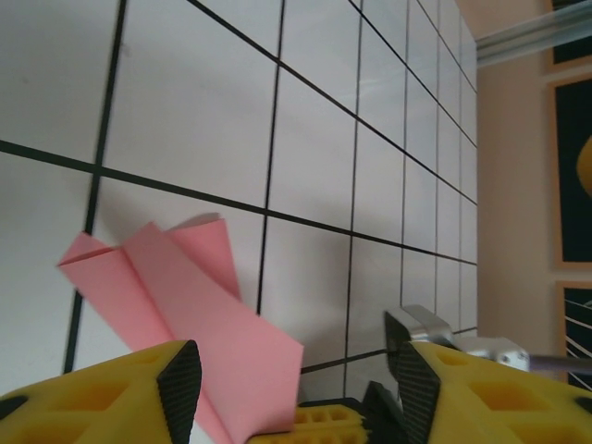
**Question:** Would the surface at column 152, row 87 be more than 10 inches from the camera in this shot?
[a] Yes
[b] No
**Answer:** b

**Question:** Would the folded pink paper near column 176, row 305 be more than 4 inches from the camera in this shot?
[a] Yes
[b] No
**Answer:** a

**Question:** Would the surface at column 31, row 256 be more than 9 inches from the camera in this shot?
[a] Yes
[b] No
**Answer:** b

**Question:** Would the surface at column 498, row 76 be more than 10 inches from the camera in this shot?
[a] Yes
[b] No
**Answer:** a

